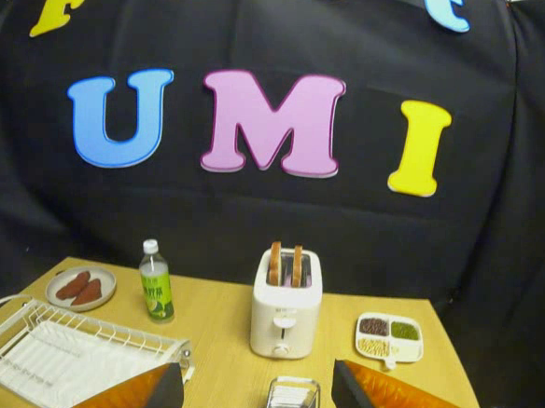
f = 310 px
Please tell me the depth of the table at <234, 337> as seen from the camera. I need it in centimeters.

approx. 55.8 cm

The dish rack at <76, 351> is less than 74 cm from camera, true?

yep

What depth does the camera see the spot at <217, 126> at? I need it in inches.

approx. 28.9 in

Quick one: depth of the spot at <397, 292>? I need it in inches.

approx. 35.4 in

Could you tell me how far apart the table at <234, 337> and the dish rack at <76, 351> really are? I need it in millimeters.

approx. 329 mm

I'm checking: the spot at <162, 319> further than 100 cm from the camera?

nope

